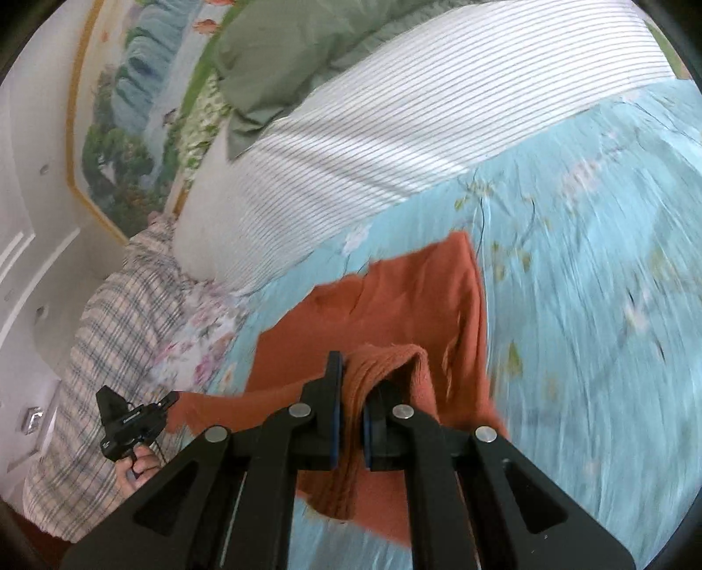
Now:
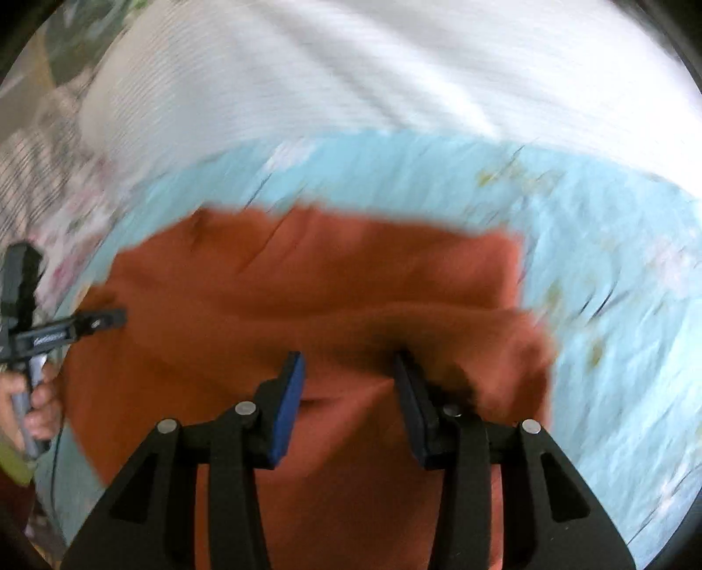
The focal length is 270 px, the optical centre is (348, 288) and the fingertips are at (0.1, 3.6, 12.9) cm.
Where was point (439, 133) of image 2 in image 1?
[431, 186]
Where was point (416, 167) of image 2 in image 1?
[424, 214]
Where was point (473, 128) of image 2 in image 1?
[448, 174]
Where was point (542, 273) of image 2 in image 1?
[488, 238]
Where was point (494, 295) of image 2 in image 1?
[456, 266]
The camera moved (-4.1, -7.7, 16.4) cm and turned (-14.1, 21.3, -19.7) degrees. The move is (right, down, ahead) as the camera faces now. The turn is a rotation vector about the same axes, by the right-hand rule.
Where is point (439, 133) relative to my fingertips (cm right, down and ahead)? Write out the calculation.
Match in image 1: (431, 186)
Lens distortion: large, but it mostly cancels out here
Corrected for the turn = (431, 186) rotated by (14.1, -21.3, 19.7) degrees = (376, 132)
Disparity in x = 376 − 439 = -63 px
Pixels from centre = 376 − 348 = 28 px
Depth = (focal length × move right − pixels from centre × move ahead) ÷ disparity = (270 × (-4.1) − 28 × 16.4) ÷ (-63) = (-1107 − 459.2) ÷ (-63) = -1566.2 ÷ (-63) = 24.9 cm
Right of the camera ≈ 10.1 cm
Down from the camera ≈ -17.2 cm
Offset = (right, down, depth) − fingertips = (10.1, -17.2, 24.9) − (0.1, 3.6, 12.9) = (10.0, -20.8, 12.0) cm
Is that point where the fingertips would close? no
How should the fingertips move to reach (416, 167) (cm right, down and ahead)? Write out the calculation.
Match in image 1: (424, 214)
Lens distortion: small
Corrected for the turn = (424, 214) rotated by (14.1, -21.3, 19.7) degrees = (358, 158)
Disparity in x = 358 − 416 = -58 px
Pixels from centre = 358 − 348 = 10 px
Depth = (focal length × move right − pixels from centre × move ahead) ÷ disparity = (270 × (-4.1) − 10 × 16.4) ÷ (-58) = (-1107 − 164) ÷ (-58) = -1271 ÷ (-58) = 21.9 cm
Right of the camera ≈ 6.1 cm
Down from the camera ≈ -10.9 cm
Offset = (right, down, depth) − fingertips = (6.1, -10.9, 21.9) − (0.1, 3.6, 12.9) = (6.0, -14.5, 9.0) cm
Is that point where the fingertips would close? no
